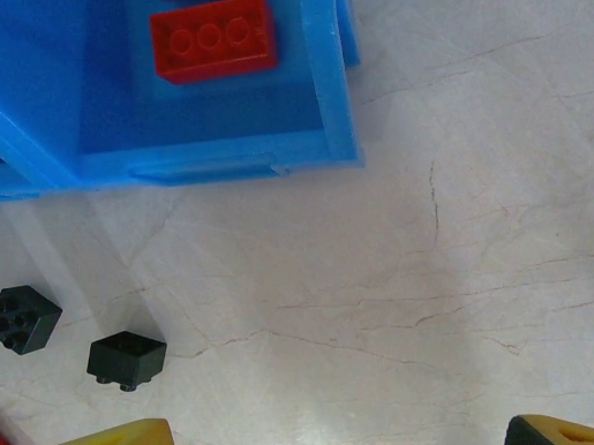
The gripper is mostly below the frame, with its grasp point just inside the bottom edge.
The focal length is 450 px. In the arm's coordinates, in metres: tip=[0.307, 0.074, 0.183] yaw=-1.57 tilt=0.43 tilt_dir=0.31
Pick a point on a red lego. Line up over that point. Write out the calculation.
Red lego: pixel (212, 38)
Spot straight below the gripper: (380, 317)
Offset right in the image ≈ -0.086 m
Offset up in the image ≈ 0.154 m
Image right, in the arm's axes = (cos(yaw), sin(yaw)) = (cos(-1.57), sin(-1.57)) = (0.001, -1.000)
Image up, in the arm's axes = (-sin(yaw), cos(yaw)) = (1.000, 0.001)
Move = offset right × image right + offset up × image up = -0.086 × (0.001, -1.000) + 0.154 × (1.000, 0.001) = (0.154, 0.086) m
Target = tip + move = (0.307, 0.074) + (0.154, 0.086) = (0.461, 0.160) m
Length of the move = √(0.154² + 0.086²) = 0.176 m
Lined up to begin with (within 0.02 m)? 0.176 ≥ 0.02, so no
